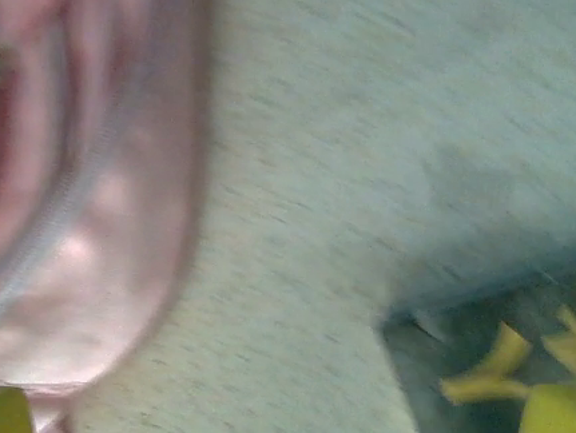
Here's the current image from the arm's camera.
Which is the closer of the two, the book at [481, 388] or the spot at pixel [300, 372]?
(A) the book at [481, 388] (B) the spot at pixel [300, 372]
A
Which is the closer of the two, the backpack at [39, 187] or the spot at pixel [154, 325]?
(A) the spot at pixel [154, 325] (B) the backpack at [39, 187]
B
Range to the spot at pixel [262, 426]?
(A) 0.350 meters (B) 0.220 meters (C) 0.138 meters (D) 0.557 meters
B
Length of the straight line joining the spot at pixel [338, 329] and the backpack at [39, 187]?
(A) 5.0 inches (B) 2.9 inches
A
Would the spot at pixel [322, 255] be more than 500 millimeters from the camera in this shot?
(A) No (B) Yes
A
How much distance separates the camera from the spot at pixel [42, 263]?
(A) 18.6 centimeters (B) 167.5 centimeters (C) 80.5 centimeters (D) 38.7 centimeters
A
